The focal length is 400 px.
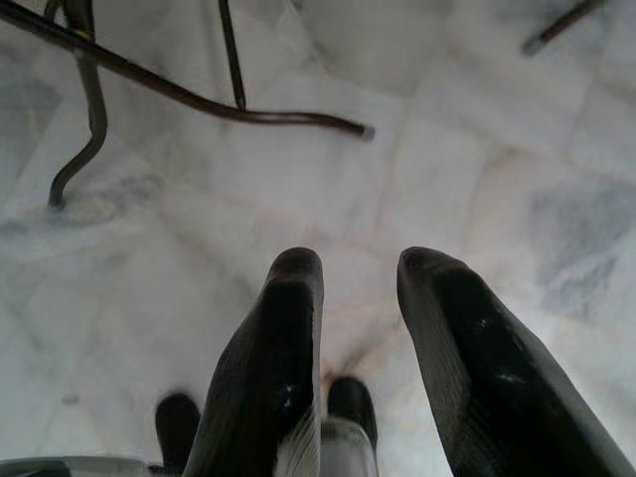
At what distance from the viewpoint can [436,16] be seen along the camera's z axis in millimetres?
824

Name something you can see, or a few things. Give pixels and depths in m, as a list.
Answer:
- pale marble floor [478,168]: 0.681 m

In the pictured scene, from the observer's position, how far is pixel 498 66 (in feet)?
2.47

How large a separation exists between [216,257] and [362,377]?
319 millimetres

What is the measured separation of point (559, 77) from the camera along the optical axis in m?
0.72

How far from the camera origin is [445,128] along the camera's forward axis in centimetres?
71.3

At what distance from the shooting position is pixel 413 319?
90 millimetres

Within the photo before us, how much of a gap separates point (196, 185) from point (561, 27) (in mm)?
717

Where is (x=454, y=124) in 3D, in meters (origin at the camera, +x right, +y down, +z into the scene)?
(0.242, -0.200, 0.714)

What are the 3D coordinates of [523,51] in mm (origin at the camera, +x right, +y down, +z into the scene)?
(388, -354, 759)

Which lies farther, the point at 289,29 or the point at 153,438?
the point at 289,29

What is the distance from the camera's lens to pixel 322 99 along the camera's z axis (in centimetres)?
77.8

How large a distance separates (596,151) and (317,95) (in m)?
0.49

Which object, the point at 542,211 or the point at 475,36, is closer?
the point at 542,211

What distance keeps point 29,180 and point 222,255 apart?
47.4cm

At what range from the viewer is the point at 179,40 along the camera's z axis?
2.837 feet

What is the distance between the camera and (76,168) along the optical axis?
2.258 ft
